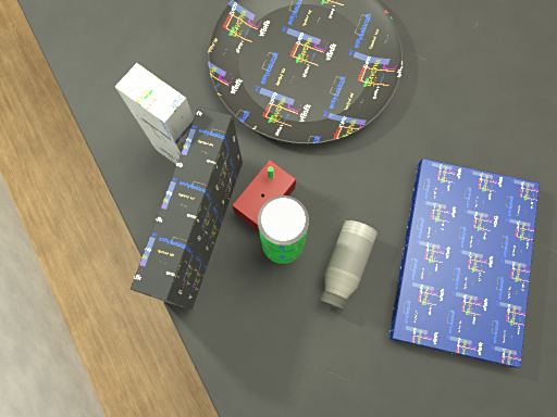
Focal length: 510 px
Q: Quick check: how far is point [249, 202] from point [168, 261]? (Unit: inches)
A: 6 in.
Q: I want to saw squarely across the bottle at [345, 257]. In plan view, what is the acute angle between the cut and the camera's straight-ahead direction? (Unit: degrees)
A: 68 deg.
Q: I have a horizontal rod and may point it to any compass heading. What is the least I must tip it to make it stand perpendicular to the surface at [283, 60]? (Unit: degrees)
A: 90 deg.
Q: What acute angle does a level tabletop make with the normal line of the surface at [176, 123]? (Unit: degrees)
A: 0 deg.
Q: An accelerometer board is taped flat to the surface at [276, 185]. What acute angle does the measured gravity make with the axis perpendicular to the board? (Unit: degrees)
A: 1 deg.
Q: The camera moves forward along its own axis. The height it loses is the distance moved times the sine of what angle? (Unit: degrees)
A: 75 deg.
